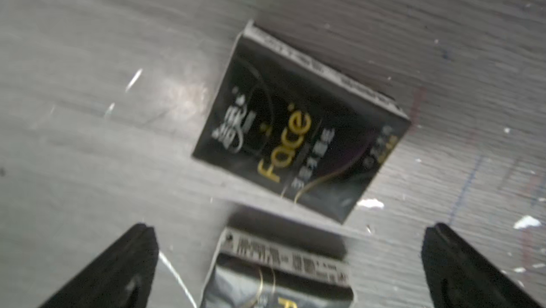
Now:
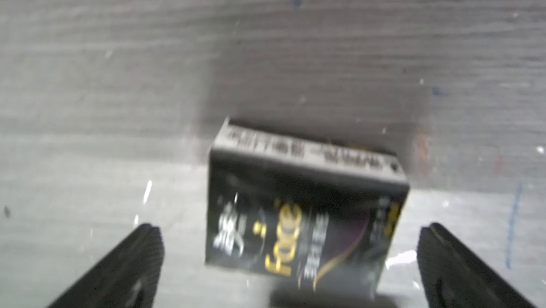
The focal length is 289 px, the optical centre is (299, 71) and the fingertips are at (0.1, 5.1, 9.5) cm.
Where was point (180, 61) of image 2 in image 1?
out of view
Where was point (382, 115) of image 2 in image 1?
[392, 63]
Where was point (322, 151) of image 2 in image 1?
[338, 76]
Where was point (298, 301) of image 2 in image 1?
[256, 227]
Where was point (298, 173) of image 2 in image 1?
[319, 83]
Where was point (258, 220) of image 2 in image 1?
[266, 120]
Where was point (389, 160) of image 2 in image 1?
[392, 101]
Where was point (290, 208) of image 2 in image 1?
[301, 116]
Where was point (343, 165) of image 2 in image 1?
[357, 90]
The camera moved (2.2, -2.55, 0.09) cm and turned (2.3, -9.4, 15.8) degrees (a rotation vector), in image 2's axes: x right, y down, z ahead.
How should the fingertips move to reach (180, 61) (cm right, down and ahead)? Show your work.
Same point in image 1: out of view, so can't triangulate
Depth ≈ 10.4 cm
Right of the camera = (x − centre x) × depth ÷ focal length = (180 − 299) × 10.4 ÷ 289 = -4.3 cm
Down from the camera = (y − centre y) × depth ÷ focal length = (61 − 71) × 10.4 ÷ 289 = -0.4 cm
From the fingertips = (right, down, depth) − fingertips = (-4.3, -0.4, 10.4) − (0.1, 5.1, 9.5) = (-4.4, -5.5, 0.9) cm
Would the fingertips close on that exact spot? no
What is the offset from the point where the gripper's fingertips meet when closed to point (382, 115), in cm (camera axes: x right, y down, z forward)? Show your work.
Same point in image 1: (392, 63)
Lens distortion: small
With the camera's turn undone = (392, 63) rotated by (-2.3, 9.4, -15.8) degrees = (442, 41)
Parallax in y = 41 − 115 = -74 px
Pixels from centre = 41 − 71 = -30 px
Depth = (focal length × move down − pixels from centre × move ahead) ÷ parallax = (289 × (-2.55) − (-30) × 0.09) ÷ (-74) = (-736.95 − (-2.7)) ÷ (-74) = -734.25 ÷ (-74) = 9.9 cm
Right of the camera = (x − centre x) × depth ÷ focal length = (382 − 299) × 9.9 ÷ 289 = 2.8 cm
Down from the camera = (y − centre y) × depth ÷ focal length = (115 − 71) × 9.9 ÷ 289 = 1.5 cm
From the fingertips = (right, down, depth) − fingertips = (2.8, 1.5, 9.9) − (0.1, 5.1, 9.5) = (2.7, -3.6, 0.4) cm
Would the fingertips close on that exact spot? no
